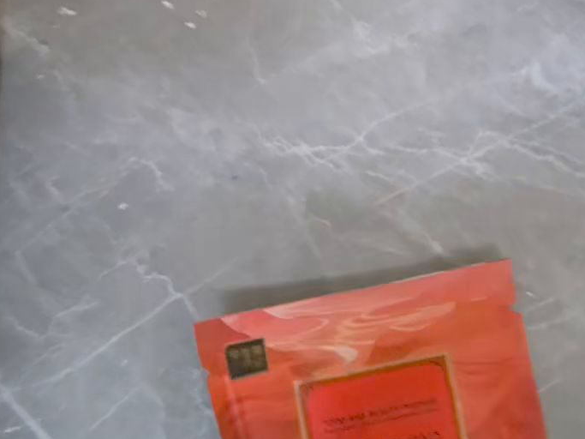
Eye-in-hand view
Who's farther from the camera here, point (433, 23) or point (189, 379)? point (433, 23)
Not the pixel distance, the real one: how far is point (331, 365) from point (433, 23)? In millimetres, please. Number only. 97
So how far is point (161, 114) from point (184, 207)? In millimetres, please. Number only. 27
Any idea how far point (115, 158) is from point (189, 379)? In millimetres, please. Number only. 61
